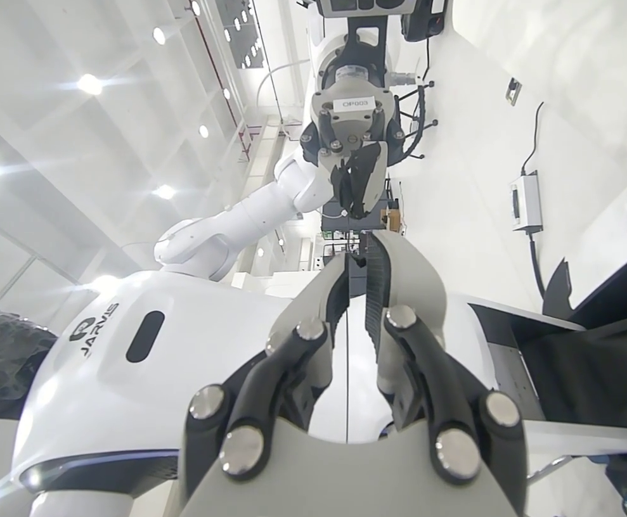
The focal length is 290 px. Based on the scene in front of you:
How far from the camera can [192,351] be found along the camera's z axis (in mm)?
391

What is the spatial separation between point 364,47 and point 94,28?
6.168 m

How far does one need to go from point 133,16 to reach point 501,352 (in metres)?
6.943

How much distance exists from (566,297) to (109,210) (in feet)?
18.265

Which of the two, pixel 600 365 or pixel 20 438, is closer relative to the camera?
pixel 20 438

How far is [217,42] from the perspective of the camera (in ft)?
21.354

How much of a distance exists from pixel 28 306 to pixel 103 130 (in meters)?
2.609

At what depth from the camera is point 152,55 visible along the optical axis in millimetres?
5338

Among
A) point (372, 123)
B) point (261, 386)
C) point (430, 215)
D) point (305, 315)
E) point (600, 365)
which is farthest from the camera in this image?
point (430, 215)

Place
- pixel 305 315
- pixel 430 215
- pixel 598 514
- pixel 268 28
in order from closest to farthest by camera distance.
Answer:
pixel 305 315
pixel 598 514
pixel 430 215
pixel 268 28

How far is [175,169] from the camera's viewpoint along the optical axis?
19.110 ft

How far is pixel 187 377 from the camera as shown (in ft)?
1.236

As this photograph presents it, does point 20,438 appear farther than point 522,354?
No

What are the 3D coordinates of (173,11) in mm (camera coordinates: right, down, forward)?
(-2614, -4750, 5745)

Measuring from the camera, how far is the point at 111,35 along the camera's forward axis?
15.493 feet

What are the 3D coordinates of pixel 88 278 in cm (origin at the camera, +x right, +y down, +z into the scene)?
(-312.1, 27.1, 453.2)

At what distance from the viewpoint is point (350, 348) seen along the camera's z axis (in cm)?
37.9

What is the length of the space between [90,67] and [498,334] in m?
6.021

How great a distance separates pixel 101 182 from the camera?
4639 millimetres

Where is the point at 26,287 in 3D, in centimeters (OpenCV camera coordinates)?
(-336.3, 33.3, 392.6)

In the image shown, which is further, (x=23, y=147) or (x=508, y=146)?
(x=23, y=147)

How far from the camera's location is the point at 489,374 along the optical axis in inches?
13.27

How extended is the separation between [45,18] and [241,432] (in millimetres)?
5992
